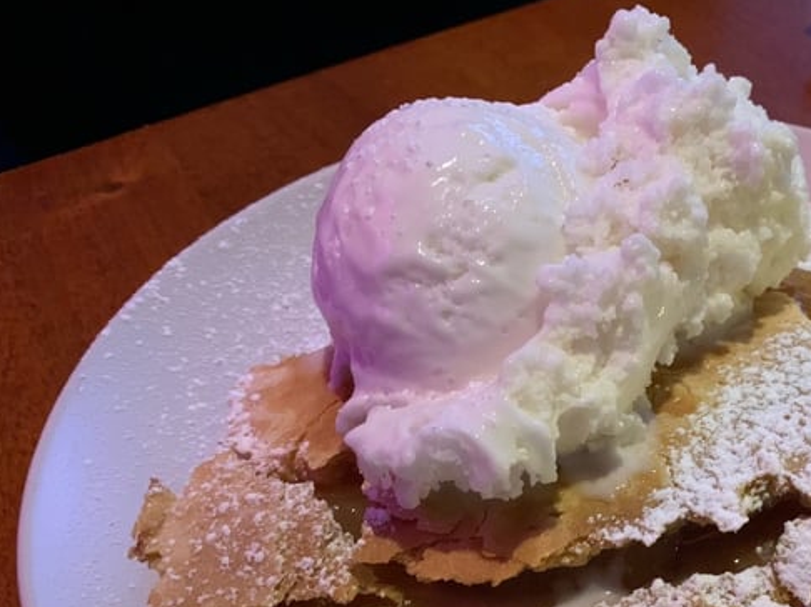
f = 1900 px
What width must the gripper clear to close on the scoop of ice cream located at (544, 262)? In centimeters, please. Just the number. 7.6
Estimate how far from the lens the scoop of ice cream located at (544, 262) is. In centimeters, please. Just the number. 37.8
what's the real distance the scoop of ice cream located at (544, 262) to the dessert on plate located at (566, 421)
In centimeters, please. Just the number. 3.5
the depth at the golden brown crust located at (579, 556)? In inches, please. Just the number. 14.1
